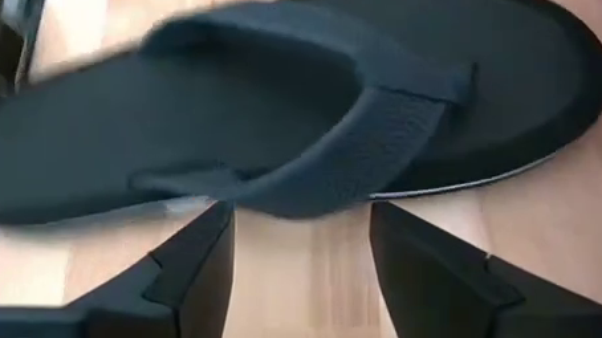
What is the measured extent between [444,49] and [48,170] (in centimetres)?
18.9

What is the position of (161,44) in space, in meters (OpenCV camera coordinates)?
(-0.069, -0.061, 0.203)

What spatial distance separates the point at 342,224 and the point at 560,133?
93 millimetres

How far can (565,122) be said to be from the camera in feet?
0.580

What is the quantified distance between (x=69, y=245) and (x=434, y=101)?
7.02 inches

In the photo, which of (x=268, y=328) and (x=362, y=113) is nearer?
(x=362, y=113)

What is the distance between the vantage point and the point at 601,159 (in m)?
0.188

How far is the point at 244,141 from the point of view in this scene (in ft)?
0.606

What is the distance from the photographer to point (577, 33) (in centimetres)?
18.7

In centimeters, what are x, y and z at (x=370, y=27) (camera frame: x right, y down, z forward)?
(3.2, -6.6, 20.0)

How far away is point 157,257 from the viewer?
0.071m

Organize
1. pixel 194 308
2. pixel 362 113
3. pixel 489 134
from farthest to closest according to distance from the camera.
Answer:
pixel 489 134
pixel 362 113
pixel 194 308

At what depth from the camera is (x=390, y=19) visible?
20.0 cm

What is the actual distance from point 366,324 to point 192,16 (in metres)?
0.149

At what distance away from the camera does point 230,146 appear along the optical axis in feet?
0.606

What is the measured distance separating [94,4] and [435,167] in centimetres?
21.5

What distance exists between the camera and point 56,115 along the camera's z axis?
20.0 cm

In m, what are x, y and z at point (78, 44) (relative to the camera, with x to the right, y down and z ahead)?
(-0.130, -0.073, 0.236)

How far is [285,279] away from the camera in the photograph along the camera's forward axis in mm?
187

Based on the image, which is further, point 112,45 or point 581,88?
point 112,45

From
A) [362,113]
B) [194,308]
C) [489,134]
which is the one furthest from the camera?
[489,134]

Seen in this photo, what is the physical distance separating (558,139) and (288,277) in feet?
0.399

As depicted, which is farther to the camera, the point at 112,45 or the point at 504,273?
the point at 112,45
